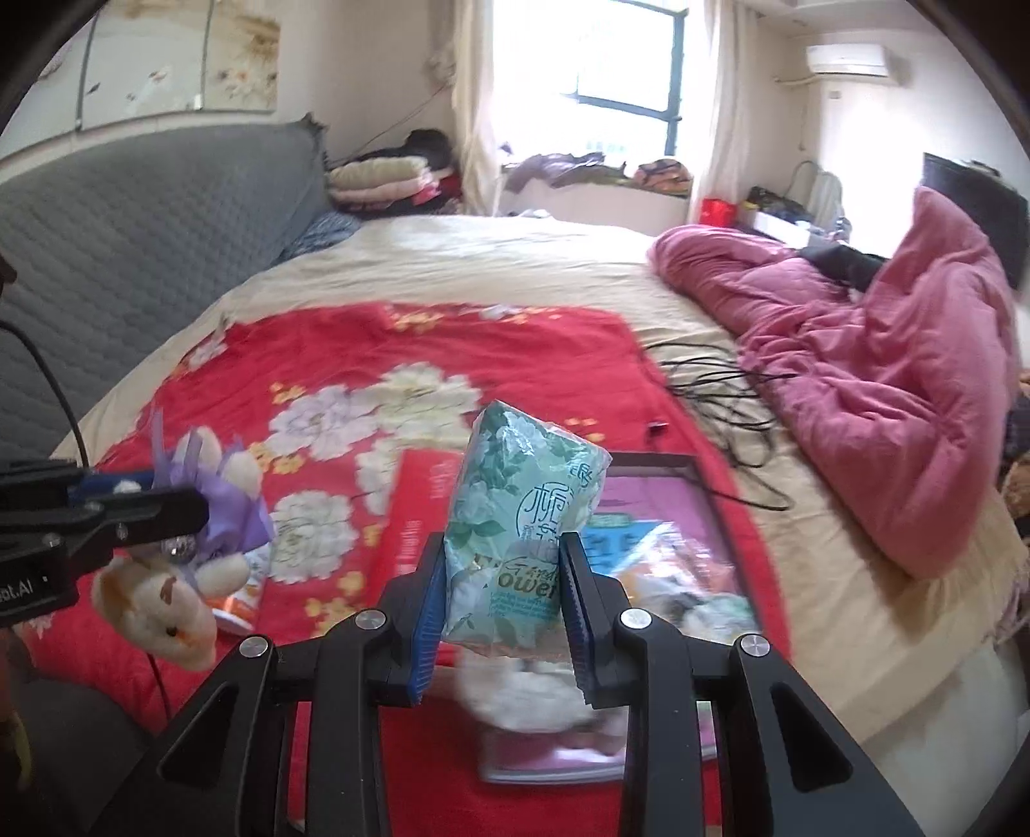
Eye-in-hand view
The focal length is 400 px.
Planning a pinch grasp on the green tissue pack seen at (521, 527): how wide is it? roughly 3.2 centimetres
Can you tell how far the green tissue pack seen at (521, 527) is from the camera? Roughly 10.8 centimetres from the viewpoint.
